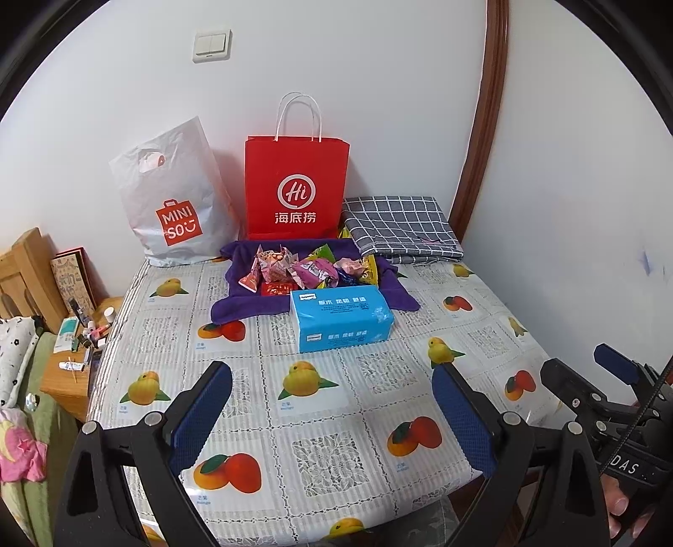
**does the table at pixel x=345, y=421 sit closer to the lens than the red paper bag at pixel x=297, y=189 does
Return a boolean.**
true

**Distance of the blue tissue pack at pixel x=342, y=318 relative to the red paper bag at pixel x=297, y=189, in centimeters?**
31.9 cm

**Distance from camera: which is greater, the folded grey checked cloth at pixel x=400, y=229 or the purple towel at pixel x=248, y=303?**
the folded grey checked cloth

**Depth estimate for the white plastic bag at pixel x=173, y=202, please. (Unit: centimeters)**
43.8 cm

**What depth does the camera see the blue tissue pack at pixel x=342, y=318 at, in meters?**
0.388 m

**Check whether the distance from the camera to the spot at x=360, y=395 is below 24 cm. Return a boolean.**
false

